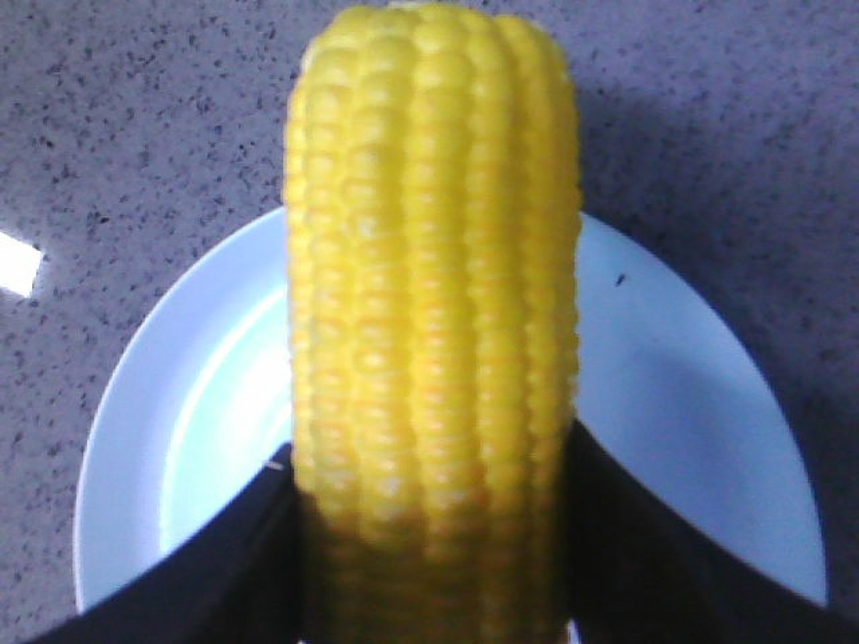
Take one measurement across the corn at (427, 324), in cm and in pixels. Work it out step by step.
Physical size ≈ 4.3 cm
Edge pixels: (291, 324), (575, 324)
Size in the image = 575 − 291 = 284 px
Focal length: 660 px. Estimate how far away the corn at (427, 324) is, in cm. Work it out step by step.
Depth = focal length × physical size / size in the image = 660 × 4.3 / 284 = 10.0 cm
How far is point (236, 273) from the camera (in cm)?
18.6
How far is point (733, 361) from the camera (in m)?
0.157
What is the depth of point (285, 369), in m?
0.193
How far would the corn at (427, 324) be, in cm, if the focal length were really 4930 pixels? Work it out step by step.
Depth = focal length × physical size / size in the image = 4930 × 4.3 / 284 = 74.6 cm
